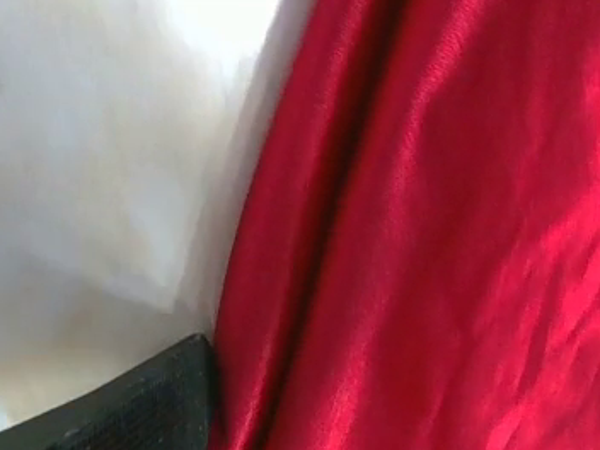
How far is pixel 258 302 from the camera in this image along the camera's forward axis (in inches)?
5.96

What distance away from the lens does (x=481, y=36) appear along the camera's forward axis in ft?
0.496

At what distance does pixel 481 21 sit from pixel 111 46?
7.2cm

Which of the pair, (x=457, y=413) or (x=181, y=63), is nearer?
(x=181, y=63)

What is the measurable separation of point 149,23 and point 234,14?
0.014m

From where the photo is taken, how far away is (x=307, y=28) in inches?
5.41

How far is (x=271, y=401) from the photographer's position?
0.542ft

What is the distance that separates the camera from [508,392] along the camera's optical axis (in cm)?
20.9

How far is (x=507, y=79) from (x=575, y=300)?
3.15 inches

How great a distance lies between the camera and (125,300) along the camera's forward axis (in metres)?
0.145

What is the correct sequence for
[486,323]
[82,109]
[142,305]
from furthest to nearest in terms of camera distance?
1. [486,323]
2. [142,305]
3. [82,109]

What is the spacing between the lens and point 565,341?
0.698 feet

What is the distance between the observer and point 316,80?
139mm

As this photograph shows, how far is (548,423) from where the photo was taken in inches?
8.99

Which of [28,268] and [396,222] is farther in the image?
[396,222]

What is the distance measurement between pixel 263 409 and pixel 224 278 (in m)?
0.032

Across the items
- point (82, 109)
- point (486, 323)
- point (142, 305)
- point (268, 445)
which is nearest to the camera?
point (82, 109)

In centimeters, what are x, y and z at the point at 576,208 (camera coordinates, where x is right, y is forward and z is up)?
(7.5, 19.1, 0.5)

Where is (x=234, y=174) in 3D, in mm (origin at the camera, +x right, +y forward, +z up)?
(-12, 144, 9)

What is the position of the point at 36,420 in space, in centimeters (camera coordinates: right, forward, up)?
(-3.5, 10.5, -2.7)

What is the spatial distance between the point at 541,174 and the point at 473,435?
81 mm

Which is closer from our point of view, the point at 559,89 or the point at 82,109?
the point at 82,109
